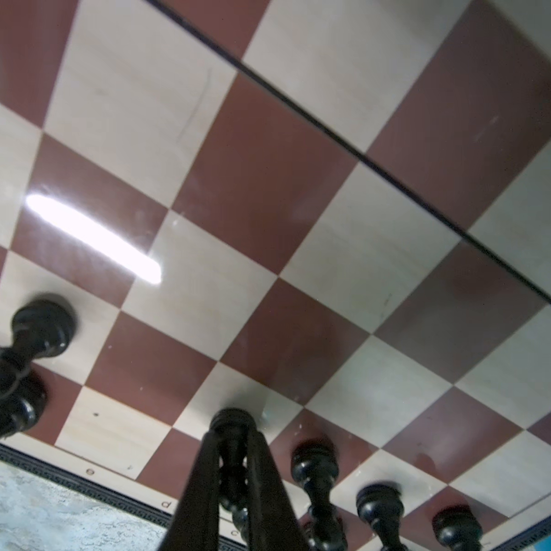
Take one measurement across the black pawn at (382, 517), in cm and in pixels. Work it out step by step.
Real span: about 1.3 cm
Edges: (361, 520), (402, 516)
Span in the image = sqrt((402 - 361)^2 + (520 - 516)^2) = 41 px
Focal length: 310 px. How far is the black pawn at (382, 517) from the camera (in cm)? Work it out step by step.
Depth = focal length * real span / span in the image = 310 * 1.3 / 41 = 9.8 cm
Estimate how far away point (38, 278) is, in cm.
8.2
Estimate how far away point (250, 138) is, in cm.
6.7
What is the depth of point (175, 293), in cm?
8.2
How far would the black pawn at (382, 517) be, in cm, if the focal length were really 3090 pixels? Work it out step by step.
Depth = focal length * real span / span in the image = 3090 * 1.3 / 41 = 98.0 cm
